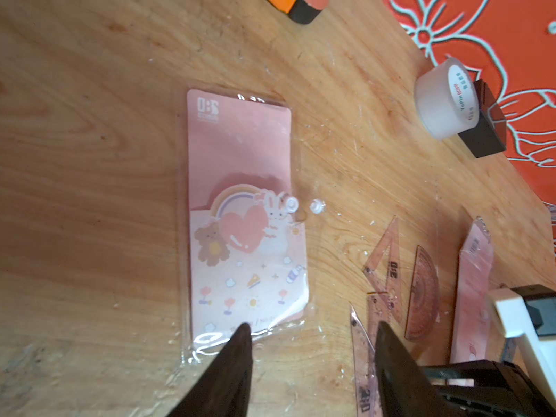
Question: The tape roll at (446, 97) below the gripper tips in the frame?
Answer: No.

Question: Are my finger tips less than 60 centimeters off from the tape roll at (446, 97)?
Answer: Yes.

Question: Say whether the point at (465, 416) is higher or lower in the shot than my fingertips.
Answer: Lower.

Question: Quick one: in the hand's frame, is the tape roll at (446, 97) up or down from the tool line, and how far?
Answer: Up by 6.4 centimeters.

